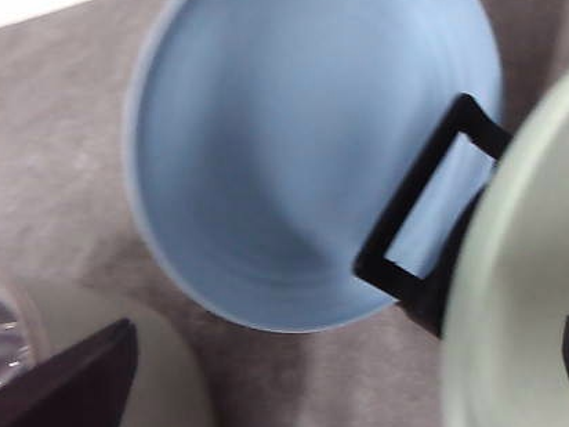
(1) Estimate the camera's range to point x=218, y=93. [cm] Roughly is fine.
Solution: 29
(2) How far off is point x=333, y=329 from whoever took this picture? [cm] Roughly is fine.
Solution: 38
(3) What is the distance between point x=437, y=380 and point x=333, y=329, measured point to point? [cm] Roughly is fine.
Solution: 7
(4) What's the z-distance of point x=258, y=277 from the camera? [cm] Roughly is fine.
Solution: 31
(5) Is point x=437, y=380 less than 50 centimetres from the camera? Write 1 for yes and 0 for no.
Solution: 1
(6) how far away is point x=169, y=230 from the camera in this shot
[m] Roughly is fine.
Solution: 0.28
